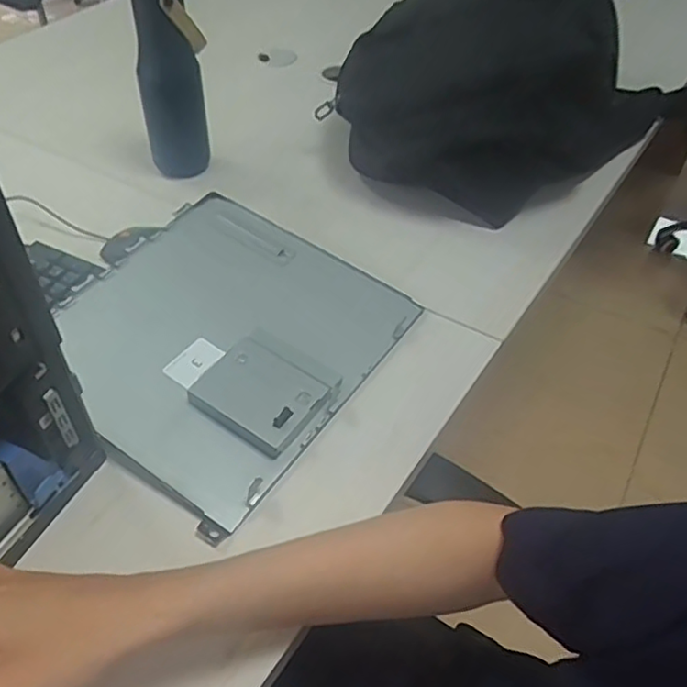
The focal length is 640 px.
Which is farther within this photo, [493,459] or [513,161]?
[493,459]

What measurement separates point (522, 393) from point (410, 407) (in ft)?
3.379

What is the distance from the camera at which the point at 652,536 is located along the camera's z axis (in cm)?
36.5

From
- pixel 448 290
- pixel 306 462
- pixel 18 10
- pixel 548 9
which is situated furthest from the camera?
pixel 18 10

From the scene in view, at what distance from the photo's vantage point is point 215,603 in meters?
0.338

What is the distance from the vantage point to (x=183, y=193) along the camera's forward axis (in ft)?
2.519

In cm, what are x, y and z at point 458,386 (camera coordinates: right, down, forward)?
(10.2, 4.0, 58.6)

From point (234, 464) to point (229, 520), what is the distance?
0.159 feet

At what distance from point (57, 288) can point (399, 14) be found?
0.525m

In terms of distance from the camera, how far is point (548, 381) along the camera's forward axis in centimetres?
157.0

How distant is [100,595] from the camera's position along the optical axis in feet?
1.061

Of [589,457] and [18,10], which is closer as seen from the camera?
[589,457]

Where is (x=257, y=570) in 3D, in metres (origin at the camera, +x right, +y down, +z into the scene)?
(-0.049, 0.129, 0.354)

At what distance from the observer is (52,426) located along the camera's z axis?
43.1 centimetres

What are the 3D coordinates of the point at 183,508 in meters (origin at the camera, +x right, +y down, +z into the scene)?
(-0.119, 0.123, 0.464)

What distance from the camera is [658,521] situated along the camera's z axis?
1.221 ft

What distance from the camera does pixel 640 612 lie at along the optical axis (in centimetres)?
33.3

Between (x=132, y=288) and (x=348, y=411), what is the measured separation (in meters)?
0.246

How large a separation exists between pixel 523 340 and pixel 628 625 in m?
1.347

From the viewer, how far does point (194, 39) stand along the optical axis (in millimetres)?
699

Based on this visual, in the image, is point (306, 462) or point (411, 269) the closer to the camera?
point (306, 462)

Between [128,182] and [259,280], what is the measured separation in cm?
26.5

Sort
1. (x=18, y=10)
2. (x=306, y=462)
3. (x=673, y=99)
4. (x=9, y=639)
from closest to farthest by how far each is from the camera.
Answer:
(x=9, y=639)
(x=306, y=462)
(x=673, y=99)
(x=18, y=10)
